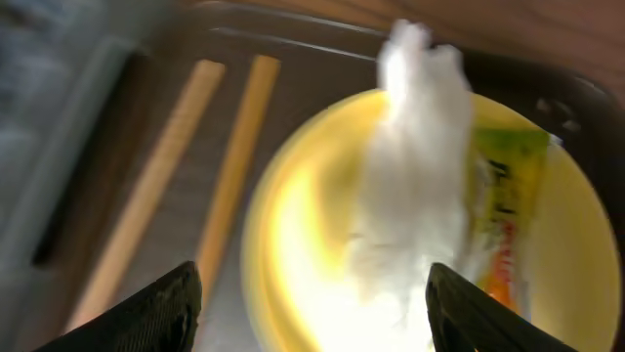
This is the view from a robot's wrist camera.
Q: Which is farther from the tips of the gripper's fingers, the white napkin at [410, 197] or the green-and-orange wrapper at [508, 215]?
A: green-and-orange wrapper
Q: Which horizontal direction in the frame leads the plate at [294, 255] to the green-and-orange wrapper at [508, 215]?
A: right
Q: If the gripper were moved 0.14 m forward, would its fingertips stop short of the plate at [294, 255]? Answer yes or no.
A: no
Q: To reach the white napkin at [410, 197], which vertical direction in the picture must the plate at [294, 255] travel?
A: up
